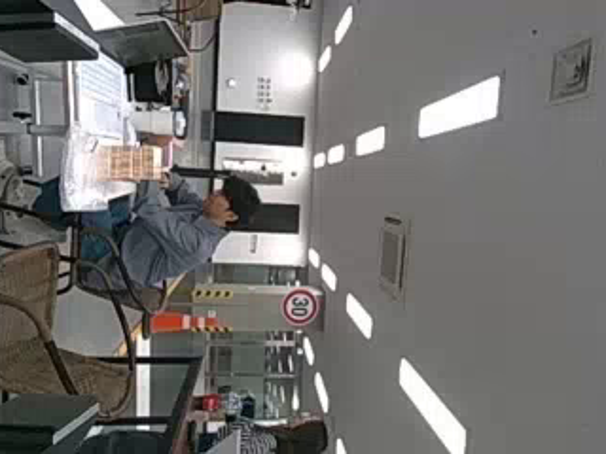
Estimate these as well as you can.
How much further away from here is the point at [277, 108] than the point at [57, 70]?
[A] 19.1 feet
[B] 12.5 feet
[A]
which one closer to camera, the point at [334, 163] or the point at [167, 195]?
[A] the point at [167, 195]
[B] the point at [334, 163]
[A]
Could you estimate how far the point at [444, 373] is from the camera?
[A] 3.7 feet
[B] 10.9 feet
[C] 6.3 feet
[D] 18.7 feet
[B]
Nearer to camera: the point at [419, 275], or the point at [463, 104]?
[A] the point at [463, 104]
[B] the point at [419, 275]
[A]
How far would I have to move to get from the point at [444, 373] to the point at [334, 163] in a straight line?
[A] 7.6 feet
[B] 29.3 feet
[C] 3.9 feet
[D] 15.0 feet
[D]
